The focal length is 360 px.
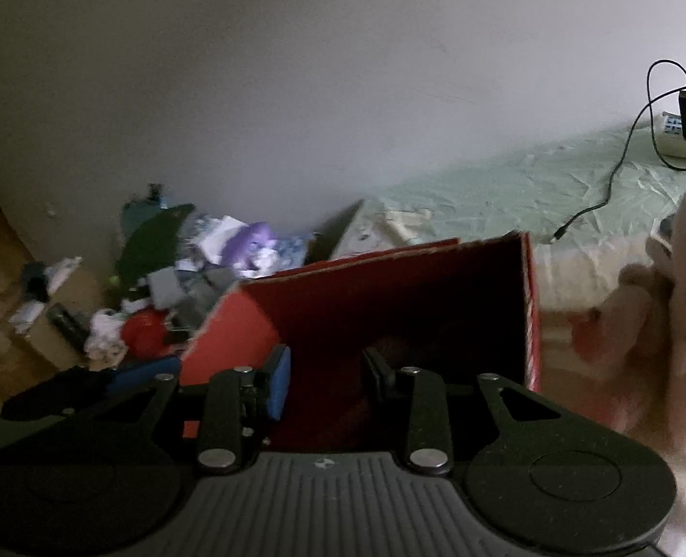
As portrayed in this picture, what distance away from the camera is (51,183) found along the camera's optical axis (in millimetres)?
1103

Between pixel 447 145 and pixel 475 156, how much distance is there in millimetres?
56

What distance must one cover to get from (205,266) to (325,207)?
0.959ft

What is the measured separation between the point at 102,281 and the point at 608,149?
4.837ft

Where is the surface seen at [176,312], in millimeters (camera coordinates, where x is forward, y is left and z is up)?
(597, 296, -63)

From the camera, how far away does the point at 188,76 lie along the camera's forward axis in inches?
25.87

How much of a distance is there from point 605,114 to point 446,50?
0.304m

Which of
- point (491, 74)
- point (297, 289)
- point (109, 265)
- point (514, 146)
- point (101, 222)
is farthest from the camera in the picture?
point (109, 265)

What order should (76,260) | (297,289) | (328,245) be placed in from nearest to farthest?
(297,289), (328,245), (76,260)

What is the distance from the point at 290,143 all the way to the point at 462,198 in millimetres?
371

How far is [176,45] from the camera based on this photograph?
0.607 meters

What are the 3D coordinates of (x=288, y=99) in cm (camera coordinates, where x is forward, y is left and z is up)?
(64.3, 10.4, 35.0)

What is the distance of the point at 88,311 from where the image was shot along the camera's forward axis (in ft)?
3.305

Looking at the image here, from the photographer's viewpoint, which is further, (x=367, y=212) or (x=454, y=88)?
(x=367, y=212)

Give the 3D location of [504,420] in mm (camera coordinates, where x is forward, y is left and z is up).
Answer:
(65, -34, -29)

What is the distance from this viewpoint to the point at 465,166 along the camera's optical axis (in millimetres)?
626

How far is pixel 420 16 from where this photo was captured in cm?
46.6

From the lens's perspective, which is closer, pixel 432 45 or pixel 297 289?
pixel 297 289

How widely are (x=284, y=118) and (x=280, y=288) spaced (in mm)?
462

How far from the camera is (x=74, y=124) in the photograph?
0.849m

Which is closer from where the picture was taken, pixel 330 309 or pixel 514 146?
pixel 330 309

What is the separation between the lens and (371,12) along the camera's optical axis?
1.590ft

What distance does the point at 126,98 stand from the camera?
2.424 ft
